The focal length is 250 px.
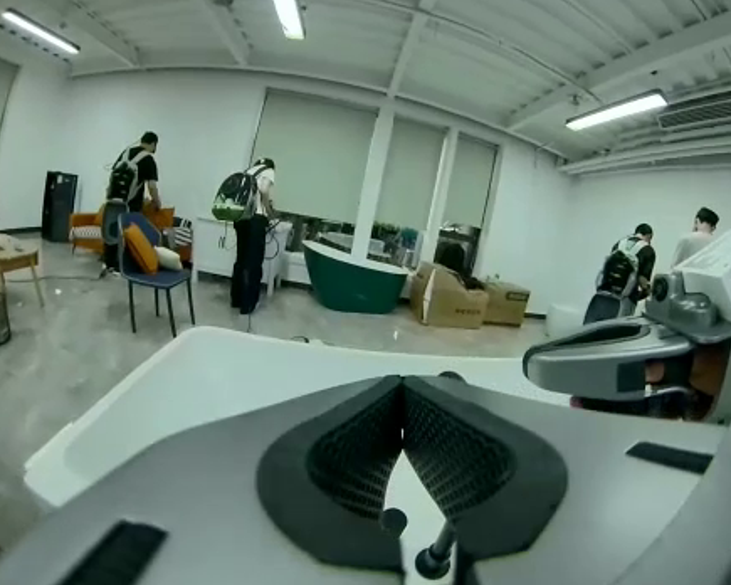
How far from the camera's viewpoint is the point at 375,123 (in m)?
2.918

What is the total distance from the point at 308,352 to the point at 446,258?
3.069 m

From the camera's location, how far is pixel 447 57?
1834mm

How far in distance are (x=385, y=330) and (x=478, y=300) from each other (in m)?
1.184

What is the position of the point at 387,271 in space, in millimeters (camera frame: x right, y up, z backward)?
(232, 223, -2702)

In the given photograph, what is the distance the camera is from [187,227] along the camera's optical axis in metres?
2.897

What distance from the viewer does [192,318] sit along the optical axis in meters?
1.892

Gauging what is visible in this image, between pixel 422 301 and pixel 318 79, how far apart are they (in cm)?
314.5

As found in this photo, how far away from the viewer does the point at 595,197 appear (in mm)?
2722

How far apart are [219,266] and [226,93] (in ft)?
7.618

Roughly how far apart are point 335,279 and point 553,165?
3.752 metres

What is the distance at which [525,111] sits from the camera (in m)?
2.267

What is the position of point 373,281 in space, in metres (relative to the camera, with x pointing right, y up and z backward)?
(0.087, 0.114, -2.689)

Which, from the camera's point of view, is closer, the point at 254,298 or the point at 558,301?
the point at 254,298

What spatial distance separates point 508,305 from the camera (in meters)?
3.061

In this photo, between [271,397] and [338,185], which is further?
[338,185]

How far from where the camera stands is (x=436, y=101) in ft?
8.366

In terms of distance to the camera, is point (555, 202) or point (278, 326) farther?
point (555, 202)

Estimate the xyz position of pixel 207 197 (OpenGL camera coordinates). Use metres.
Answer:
(-2.120, 1.186, -2.980)

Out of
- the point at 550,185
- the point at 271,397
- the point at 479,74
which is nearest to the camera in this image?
the point at 271,397

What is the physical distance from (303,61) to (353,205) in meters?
1.983

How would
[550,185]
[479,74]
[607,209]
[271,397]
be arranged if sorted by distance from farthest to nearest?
[550,185] > [607,209] > [479,74] > [271,397]

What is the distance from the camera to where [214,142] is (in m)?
2.782
